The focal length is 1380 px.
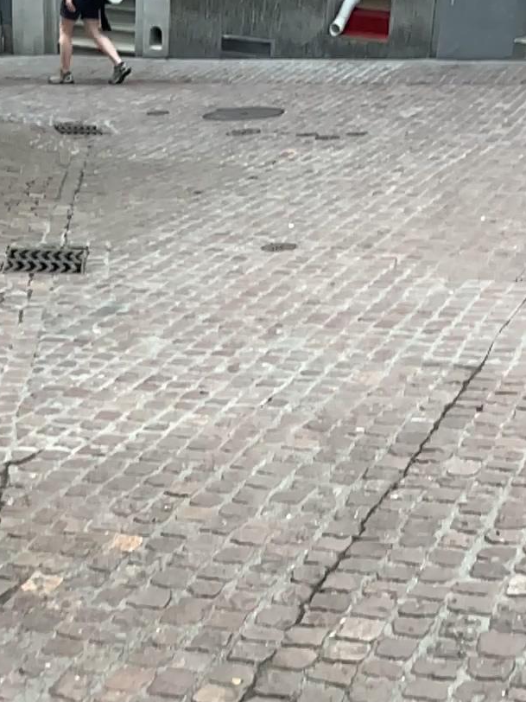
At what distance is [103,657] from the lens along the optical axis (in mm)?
3022

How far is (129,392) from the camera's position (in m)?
4.75

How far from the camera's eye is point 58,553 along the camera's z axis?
3557 mm

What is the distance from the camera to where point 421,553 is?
3.48m

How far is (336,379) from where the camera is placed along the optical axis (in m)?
4.81

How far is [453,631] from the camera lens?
3071mm
